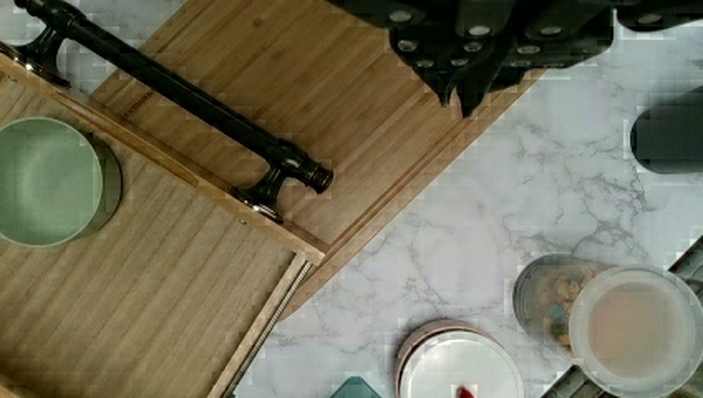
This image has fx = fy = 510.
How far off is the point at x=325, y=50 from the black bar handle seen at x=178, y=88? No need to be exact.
0.15 m

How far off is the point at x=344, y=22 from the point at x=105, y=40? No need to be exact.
0.22 m

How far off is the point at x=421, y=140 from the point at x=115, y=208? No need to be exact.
0.31 m

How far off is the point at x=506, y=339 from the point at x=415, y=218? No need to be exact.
0.16 m

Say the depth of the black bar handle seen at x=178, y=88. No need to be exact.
0.44 m

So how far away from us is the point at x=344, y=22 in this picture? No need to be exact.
0.52 m

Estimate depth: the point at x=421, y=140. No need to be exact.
0.52 m

